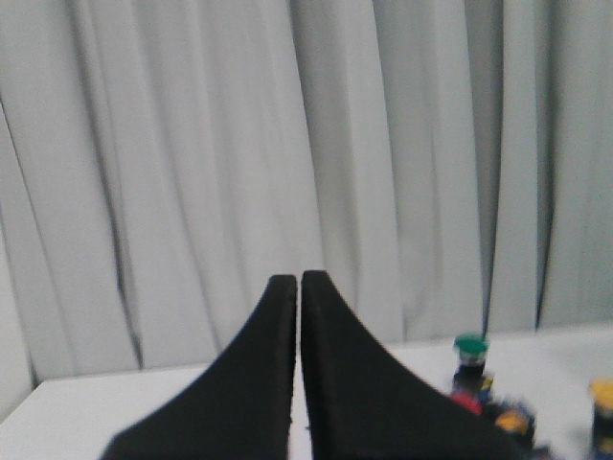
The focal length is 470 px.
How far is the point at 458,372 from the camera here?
54.8cm

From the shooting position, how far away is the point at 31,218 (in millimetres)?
655

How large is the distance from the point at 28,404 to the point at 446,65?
2.431 ft

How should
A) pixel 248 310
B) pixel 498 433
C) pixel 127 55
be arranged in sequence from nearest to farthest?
pixel 498 433, pixel 127 55, pixel 248 310

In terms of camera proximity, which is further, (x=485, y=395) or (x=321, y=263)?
(x=321, y=263)

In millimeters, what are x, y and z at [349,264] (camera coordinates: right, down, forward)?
(61, 81, 679)

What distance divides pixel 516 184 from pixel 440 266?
149 mm

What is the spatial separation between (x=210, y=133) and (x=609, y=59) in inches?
20.46

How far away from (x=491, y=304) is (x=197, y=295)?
0.416 metres

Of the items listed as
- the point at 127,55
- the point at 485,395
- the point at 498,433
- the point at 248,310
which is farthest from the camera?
the point at 248,310

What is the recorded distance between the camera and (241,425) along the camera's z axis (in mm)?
60

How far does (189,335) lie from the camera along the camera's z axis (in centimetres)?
68.1

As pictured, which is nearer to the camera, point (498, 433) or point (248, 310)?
point (498, 433)

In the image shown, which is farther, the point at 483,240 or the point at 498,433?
the point at 483,240

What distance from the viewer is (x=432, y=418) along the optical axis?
62mm

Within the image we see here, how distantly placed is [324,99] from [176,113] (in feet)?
0.645

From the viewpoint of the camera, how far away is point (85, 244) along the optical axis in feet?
2.173

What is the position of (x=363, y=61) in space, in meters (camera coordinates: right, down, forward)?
(0.073, -0.188, 0.603)

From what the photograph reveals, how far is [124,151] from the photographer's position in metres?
0.628

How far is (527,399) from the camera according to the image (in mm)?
553

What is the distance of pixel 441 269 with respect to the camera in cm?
65.9

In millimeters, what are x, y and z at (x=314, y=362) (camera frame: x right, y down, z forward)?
(2, 29, 90)

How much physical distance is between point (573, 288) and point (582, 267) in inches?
1.27
